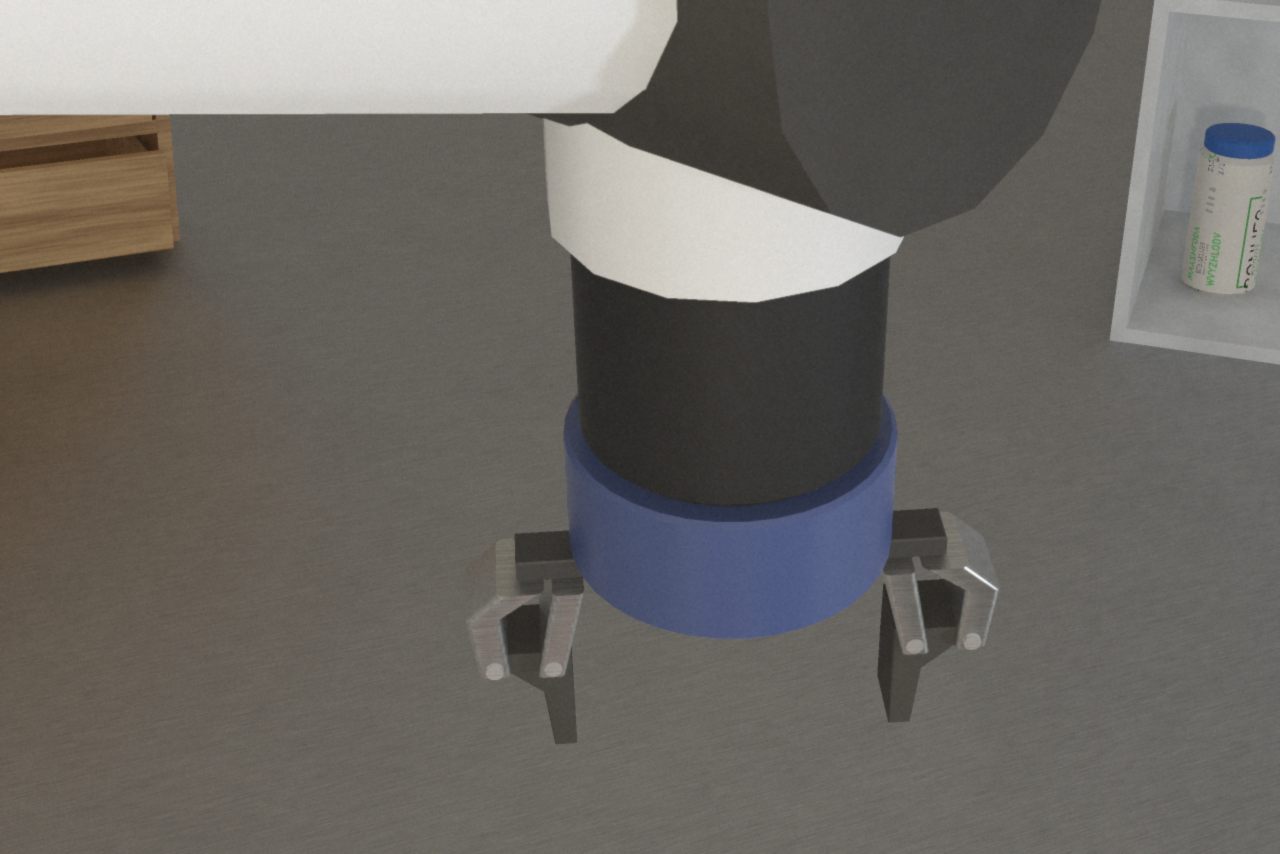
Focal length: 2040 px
Check which of pixel x=790, y=37 and pixel x=734, y=369 is farther from the camera.
pixel x=734, y=369

How far away does pixel x=674, y=299 sit from the point where this was shot? Use mm. Number only.
436

Pixel x=170, y=573 is how far from the camera? Use mm. Number only.
1329

